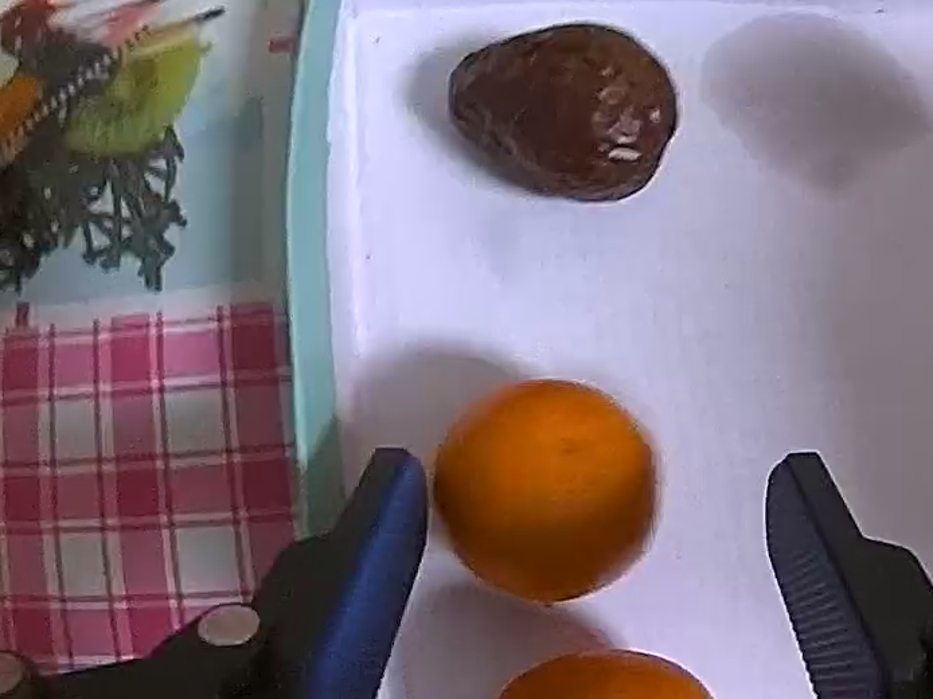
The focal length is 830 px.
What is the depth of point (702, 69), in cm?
17.8
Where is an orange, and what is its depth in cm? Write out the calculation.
Pixel: (545, 488)
Opposite edges: (471, 409), (625, 572)
Span in the image = √((625 − 471)² + (572 − 409)²) = 224 px
Physical span ≈ 3.3 cm
Depth = focal length × physical span ÷ span in the image = 830 × 3.3 ÷ 224 = 12.2 cm
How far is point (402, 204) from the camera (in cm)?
15.4
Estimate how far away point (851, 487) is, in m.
0.148
